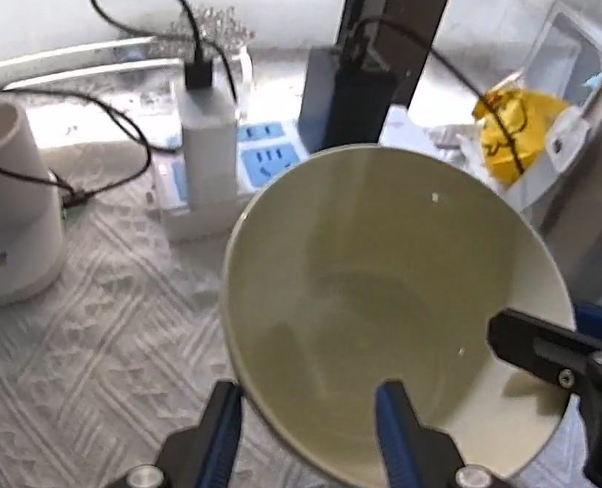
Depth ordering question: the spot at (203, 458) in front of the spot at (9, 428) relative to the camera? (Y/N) Y.
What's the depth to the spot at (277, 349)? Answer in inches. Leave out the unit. 6.4
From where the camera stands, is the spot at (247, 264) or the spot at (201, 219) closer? spot at (247, 264)
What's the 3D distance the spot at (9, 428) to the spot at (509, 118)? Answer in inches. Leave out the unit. 13.7
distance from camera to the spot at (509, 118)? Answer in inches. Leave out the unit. 10.9
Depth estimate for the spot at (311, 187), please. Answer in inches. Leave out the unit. 6.4
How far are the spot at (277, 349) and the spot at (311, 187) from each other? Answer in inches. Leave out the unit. 2.4
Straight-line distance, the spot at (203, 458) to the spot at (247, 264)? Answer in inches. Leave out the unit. 3.0
